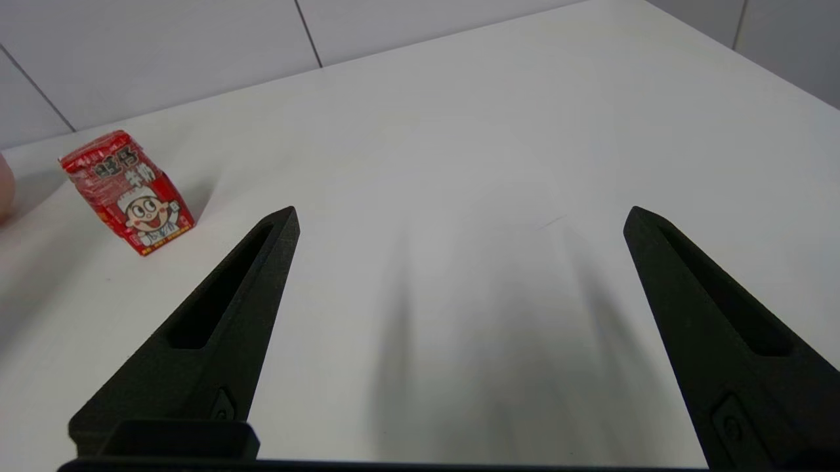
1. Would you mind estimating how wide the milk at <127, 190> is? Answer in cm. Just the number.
5.1
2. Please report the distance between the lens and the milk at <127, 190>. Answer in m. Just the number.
0.291
